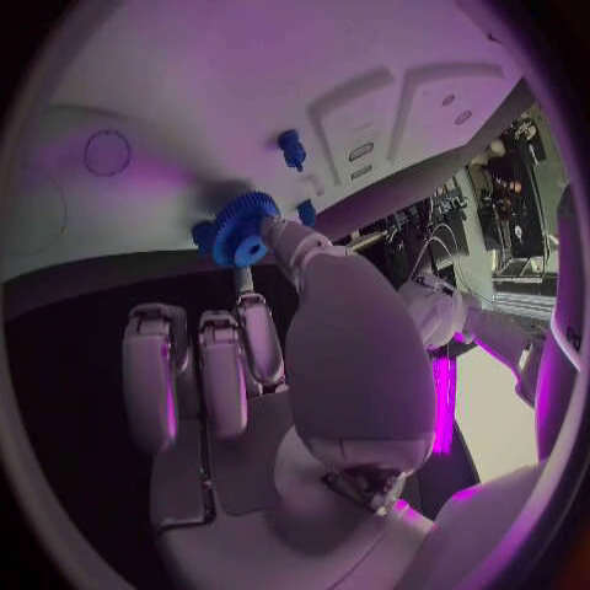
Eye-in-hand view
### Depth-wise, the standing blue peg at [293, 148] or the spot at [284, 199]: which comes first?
standing blue peg at [293, 148]

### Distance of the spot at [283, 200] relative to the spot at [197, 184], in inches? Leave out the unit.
4.0

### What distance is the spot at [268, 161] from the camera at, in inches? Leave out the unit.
4.3

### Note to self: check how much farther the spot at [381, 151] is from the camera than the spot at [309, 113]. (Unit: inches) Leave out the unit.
2.0

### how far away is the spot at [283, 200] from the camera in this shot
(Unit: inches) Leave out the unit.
6.9

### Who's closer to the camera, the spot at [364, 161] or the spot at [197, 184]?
spot at [197, 184]

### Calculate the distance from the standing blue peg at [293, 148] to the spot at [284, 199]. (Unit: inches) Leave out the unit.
3.3

